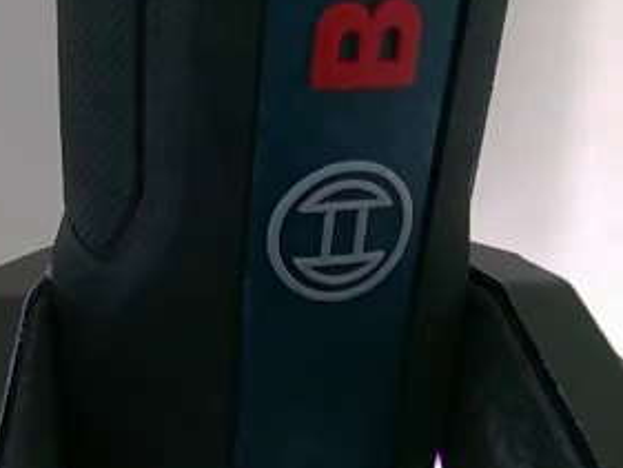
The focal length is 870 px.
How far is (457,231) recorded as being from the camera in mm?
75

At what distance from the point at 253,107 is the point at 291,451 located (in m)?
0.03

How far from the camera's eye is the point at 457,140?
0.229ft

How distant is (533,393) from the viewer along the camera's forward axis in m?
0.07

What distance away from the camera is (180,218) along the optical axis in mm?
65

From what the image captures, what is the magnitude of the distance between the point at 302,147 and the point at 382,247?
0.01 m

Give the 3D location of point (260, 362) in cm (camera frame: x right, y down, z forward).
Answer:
(-0.4, 1.0, 7.0)

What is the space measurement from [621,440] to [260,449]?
1.09 inches

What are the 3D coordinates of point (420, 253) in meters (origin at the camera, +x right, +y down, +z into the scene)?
(0.008, 0.002, 0.071)

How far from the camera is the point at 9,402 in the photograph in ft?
0.21

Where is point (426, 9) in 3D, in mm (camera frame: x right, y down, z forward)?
(8, -16, 64)

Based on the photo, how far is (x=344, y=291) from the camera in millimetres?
69

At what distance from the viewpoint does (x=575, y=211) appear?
137 mm

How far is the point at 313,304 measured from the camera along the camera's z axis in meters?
0.07

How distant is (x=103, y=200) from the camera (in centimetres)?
6.9

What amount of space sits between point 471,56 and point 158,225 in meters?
0.03

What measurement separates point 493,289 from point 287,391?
2.2 centimetres

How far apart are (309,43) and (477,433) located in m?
0.04
